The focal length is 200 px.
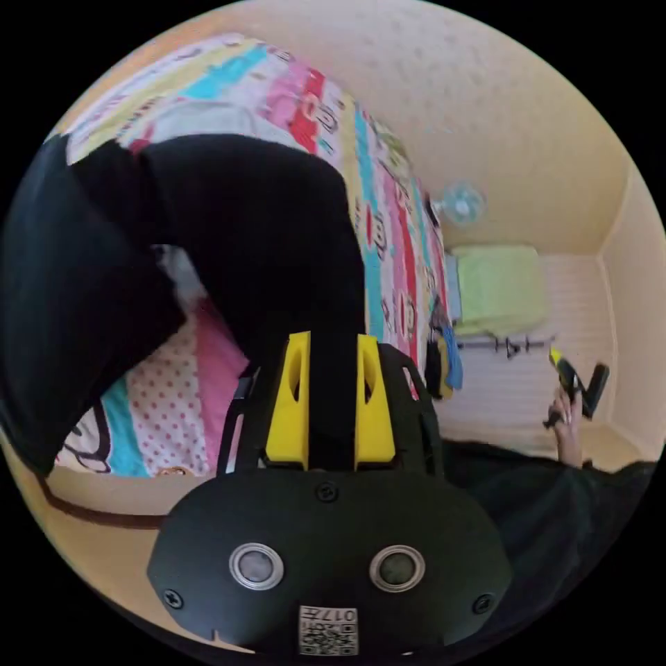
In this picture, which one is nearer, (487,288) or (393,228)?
(393,228)

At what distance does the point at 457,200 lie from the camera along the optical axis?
1.16m

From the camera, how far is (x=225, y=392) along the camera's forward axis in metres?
0.30

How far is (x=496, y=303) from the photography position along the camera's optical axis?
184.5 cm

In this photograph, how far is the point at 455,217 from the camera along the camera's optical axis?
1271mm

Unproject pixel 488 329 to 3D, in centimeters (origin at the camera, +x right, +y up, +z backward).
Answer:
(181.6, 11.8, -193.8)

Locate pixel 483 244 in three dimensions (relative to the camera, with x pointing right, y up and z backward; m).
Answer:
(1.856, 1.194, -1.881)

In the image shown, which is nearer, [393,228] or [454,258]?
[393,228]

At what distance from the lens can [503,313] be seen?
1803 millimetres

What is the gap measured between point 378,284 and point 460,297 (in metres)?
1.97

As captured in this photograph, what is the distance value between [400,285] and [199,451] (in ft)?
2.90

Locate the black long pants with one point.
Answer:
(257, 229)

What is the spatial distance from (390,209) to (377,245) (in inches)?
11.55

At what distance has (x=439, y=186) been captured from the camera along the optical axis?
1.27 metres

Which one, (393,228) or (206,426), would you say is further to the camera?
(393,228)

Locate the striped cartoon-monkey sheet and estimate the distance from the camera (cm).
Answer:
[388, 208], 77.5 cm

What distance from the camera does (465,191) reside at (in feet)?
3.52

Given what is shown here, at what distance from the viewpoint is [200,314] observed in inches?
10.84

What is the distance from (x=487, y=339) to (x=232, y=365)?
2.73m
